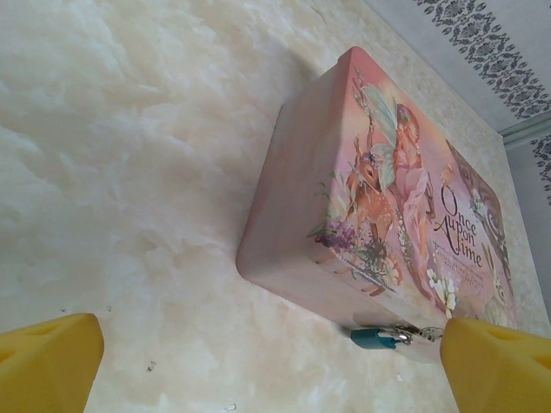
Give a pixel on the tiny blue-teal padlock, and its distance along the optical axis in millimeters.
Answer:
(375, 338), 250 millimeters

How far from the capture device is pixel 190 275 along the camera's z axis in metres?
0.211

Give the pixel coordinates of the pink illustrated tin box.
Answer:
[379,197]

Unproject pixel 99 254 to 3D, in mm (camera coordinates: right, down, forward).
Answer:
(-95, 26, 181)

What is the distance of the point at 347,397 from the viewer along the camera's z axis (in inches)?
10.35

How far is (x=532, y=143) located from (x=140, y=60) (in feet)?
2.929

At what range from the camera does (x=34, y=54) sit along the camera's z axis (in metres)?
0.190

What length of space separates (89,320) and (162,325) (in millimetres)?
112

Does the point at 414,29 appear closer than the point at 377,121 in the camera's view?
No

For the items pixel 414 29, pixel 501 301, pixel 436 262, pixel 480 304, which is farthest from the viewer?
pixel 414 29

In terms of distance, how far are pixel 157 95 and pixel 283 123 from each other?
103 mm

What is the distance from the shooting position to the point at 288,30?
14.13 inches

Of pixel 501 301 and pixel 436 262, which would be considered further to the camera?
pixel 501 301

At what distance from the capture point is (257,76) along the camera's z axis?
0.306m

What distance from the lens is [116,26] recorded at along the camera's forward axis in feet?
0.751

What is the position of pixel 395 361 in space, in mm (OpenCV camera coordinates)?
(110, 142, 312)

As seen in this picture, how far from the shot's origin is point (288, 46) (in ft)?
1.155

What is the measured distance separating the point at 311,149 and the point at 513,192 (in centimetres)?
68.1

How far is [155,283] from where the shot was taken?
0.641ft
